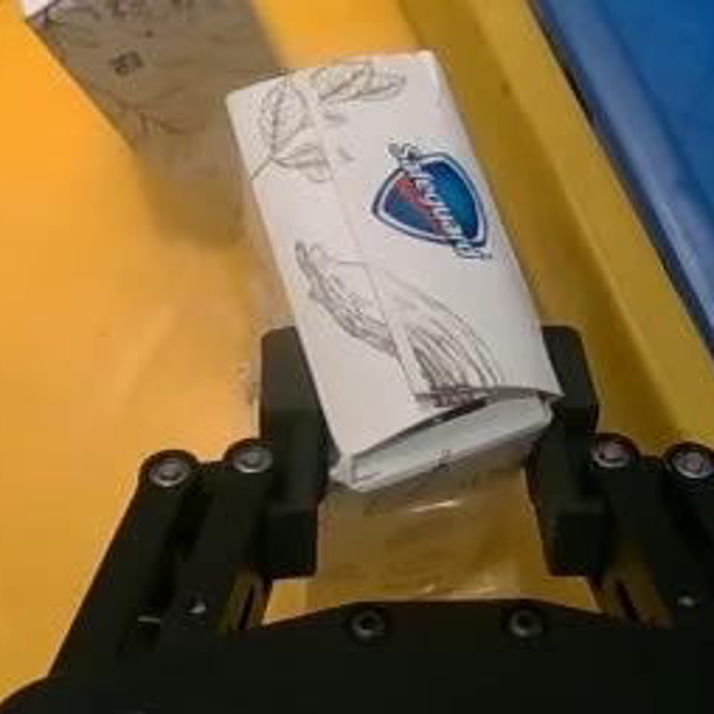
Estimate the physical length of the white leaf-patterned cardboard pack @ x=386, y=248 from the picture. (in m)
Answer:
Approximately 0.06m.
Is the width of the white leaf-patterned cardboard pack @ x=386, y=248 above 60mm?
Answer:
nope
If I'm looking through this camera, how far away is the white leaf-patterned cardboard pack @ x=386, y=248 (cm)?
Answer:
Maybe 15cm.
